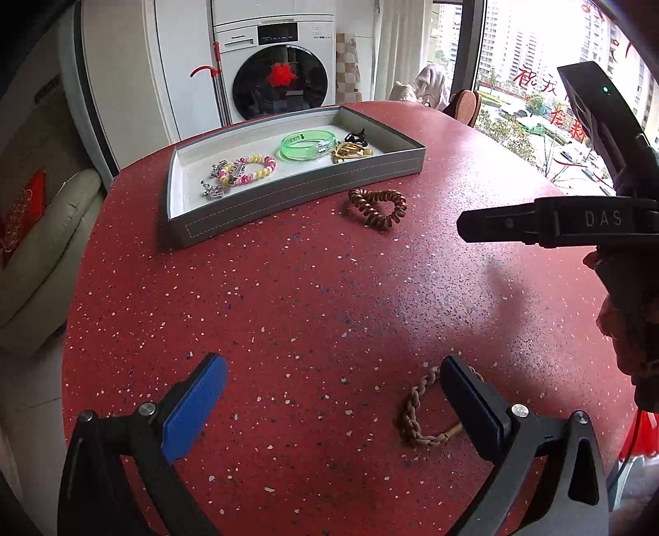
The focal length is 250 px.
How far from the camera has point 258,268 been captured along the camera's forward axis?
0.196m

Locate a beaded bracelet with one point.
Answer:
[253, 167]

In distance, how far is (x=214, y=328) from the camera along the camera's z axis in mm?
165

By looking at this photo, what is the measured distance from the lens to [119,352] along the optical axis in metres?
0.149

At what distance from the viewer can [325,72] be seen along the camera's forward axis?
997 millimetres

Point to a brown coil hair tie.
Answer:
(377,206)

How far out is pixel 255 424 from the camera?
128 mm

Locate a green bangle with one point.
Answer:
(307, 144)

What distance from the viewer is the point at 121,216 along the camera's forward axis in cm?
25.9

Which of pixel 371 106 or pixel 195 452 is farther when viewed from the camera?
pixel 371 106

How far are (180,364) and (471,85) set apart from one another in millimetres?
1467

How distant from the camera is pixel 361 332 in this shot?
0.164 metres

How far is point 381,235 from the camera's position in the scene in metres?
0.219

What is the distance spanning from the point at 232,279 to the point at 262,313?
0.042m

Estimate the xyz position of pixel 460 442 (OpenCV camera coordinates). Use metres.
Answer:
(0.078, 0.097, 0.117)

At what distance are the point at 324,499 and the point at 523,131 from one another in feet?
17.589

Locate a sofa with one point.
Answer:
[37,256]

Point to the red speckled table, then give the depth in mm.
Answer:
(288, 309), 175 mm

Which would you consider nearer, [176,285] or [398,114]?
[176,285]

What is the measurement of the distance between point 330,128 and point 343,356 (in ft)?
1.231

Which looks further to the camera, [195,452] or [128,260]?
[128,260]

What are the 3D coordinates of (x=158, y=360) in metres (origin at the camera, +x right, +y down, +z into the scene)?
(-0.128, 0.057, 0.149)

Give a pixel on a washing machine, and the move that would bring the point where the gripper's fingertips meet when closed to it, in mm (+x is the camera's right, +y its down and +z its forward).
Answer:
(280, 70), offset (-252, -1065, 774)
